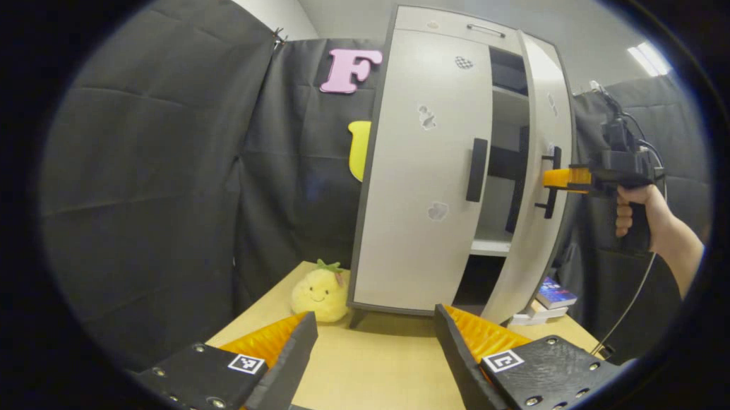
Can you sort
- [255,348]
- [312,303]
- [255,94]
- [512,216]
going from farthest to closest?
[255,94] → [512,216] → [312,303] → [255,348]

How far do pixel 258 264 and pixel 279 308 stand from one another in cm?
52.1

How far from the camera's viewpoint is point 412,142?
470 millimetres

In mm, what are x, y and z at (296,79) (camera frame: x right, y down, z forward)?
(-357, -726, 950)

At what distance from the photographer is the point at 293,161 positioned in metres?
1.006

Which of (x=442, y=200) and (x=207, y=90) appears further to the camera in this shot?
(x=207, y=90)

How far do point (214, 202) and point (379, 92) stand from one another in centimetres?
82.7

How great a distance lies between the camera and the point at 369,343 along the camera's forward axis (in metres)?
0.541

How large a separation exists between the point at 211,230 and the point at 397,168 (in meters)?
0.839

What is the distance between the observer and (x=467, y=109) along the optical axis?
17.29 inches

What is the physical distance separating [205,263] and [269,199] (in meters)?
0.475

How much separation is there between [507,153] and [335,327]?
3.016 ft

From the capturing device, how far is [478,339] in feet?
0.300

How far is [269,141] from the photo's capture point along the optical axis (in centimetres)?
98.9

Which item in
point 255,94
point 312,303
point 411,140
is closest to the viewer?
point 411,140

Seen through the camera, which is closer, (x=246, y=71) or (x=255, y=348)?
(x=255, y=348)

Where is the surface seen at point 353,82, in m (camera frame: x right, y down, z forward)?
(-0.063, -0.681, 0.952)

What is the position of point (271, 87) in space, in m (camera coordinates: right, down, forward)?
(-0.494, -0.690, 0.949)

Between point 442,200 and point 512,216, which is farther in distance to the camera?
point 512,216

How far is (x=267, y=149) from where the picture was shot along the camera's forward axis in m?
0.995

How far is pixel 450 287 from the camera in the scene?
1.706ft

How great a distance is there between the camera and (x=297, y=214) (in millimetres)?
1051

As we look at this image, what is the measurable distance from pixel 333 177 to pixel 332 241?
0.347 m
